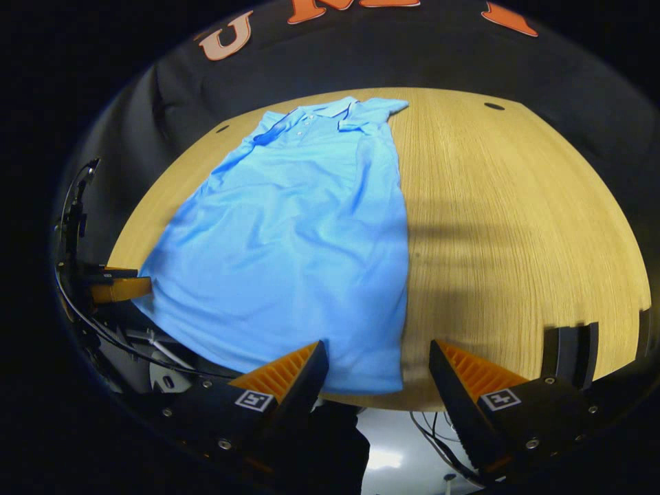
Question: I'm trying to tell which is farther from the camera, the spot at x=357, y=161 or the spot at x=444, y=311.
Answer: The spot at x=357, y=161, by depth.

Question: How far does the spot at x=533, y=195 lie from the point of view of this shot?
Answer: The depth is 16.3 cm.

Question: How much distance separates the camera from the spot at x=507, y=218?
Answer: It's 15.8 cm away.

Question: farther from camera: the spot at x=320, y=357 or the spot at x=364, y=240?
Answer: The farther one is the spot at x=364, y=240.

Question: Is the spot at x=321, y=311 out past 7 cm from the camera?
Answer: Yes.

